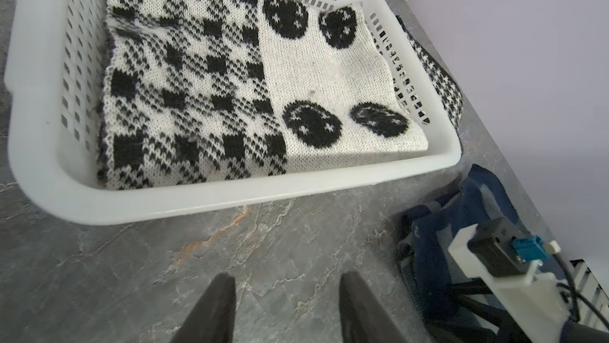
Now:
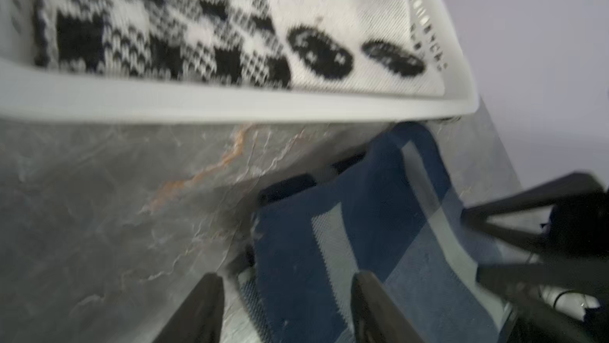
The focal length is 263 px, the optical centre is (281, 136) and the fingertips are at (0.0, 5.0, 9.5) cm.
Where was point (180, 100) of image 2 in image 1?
[194, 196]
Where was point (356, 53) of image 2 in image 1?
[344, 119]
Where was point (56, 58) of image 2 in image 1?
[112, 167]
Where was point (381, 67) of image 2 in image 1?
[367, 130]
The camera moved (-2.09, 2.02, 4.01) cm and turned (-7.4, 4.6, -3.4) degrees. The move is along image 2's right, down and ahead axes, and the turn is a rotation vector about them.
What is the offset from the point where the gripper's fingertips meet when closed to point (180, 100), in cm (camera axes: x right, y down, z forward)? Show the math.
Same point in image 1: (194, 196)
Lens distortion: small, but non-square pixels can throw off triangulation
Depth ~ 9.2 cm
Right of the camera = (x - centre x) * depth / focal length = (180 - 281) * 9.2 / 263 = -3.5 cm
Down from the camera = (y - centre y) * depth / focal length = (100 - 136) * 9.2 / 263 = -1.3 cm
From the fingertips = (right, down, depth) - fingertips = (-3.5, -1.3, 9.2) - (0.0, 5.0, 9.5) = (-3.5, -6.3, -0.3) cm
Would closing now pinch that exact spot? no
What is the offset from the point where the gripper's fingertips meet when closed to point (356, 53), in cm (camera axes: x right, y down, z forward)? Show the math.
Same point in image 1: (344, 119)
Lens distortion: small, but non-square pixels can throw off triangulation
Depth ~ 23.4 cm
Right of the camera ~ 6.6 cm
Down from the camera ~ -6.9 cm
From the fingertips = (right, down, depth) - fingertips = (6.6, -6.9, 23.4) - (0.0, 5.0, 9.5) = (6.6, -11.9, 13.9) cm
Would closing now pinch that exact spot? no
